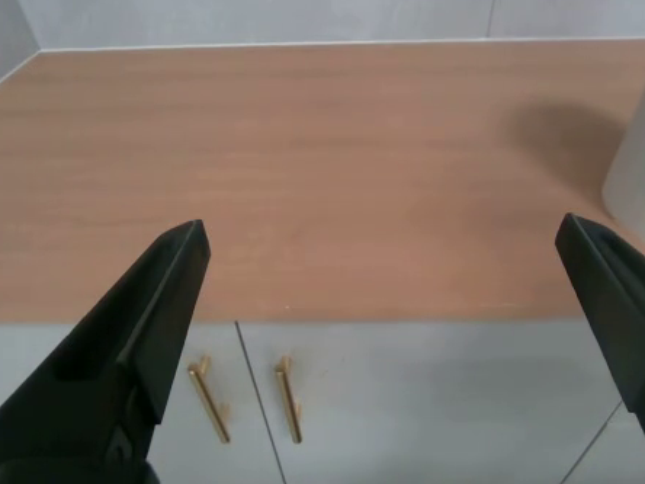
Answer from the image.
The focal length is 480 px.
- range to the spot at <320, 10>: 77.0 cm
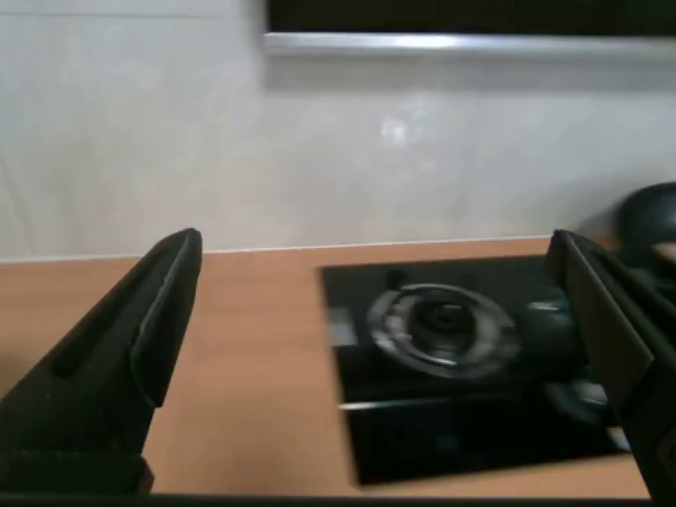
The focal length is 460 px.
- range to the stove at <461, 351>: 60.9 cm
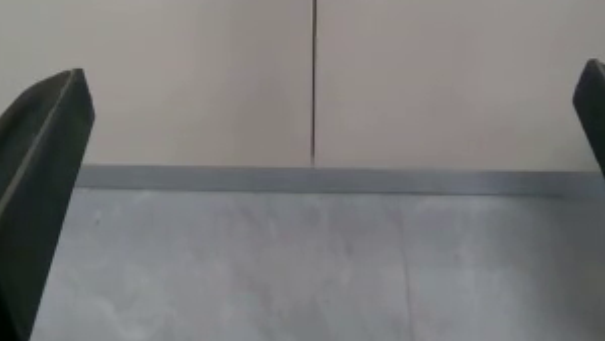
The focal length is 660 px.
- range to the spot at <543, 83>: 73.5 cm
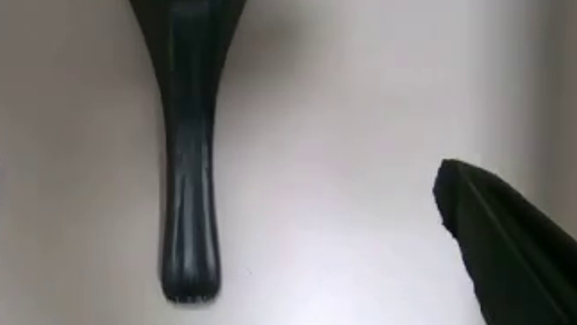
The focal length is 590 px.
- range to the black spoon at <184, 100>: 18.7 cm
